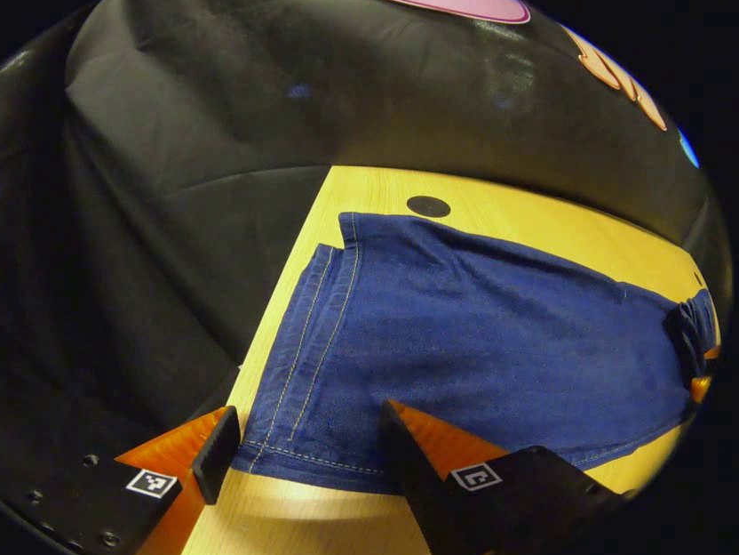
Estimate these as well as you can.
> Can you tell how far point <385, 492> is from the camera?
Around 11 centimeters
> Determine the distance from point <426, 482> to point <382, 482>.
Around 5 centimeters
> Where along the depth axis is point <168, 470>, counting from the camera?
Around 5 centimeters
> how far away is point <441, 446> from the camera in this shot
Around 9 centimeters
> Tell me how far into the scene point <426, 482> sits, measured from the camera.
Around 7 centimeters
> depth from camera for point <447, 470>
Around 7 centimeters
